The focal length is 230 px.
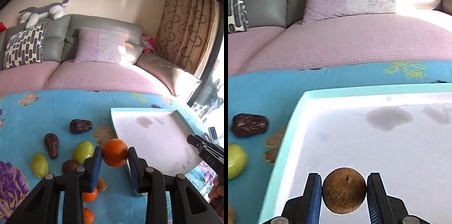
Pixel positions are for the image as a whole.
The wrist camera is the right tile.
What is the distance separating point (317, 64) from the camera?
0.491 m

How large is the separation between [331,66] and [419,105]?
0.777ft

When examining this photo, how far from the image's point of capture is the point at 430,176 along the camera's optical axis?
0.209 meters

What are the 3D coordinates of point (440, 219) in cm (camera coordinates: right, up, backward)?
(8.9, -9.4, -16.9)

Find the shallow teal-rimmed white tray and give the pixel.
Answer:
[416, 90]

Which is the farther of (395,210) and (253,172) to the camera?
(253,172)

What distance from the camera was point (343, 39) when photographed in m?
0.557

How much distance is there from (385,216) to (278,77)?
390 mm

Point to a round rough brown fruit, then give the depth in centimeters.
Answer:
[344, 190], 11.4 centimeters

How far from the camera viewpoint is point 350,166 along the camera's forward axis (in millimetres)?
234

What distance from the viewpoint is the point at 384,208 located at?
0.284ft

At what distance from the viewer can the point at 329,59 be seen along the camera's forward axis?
1.612ft

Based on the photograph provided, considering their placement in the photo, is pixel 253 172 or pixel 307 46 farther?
pixel 307 46

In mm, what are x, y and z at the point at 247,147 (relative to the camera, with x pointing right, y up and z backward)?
(-123, -46, -282)

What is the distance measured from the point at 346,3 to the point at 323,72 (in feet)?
1.432

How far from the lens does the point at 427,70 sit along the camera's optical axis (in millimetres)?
388

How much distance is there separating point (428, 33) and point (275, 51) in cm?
40.3

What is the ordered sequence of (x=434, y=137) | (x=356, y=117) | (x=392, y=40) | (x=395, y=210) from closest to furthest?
(x=395, y=210)
(x=434, y=137)
(x=356, y=117)
(x=392, y=40)

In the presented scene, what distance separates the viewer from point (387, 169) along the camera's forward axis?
224 millimetres
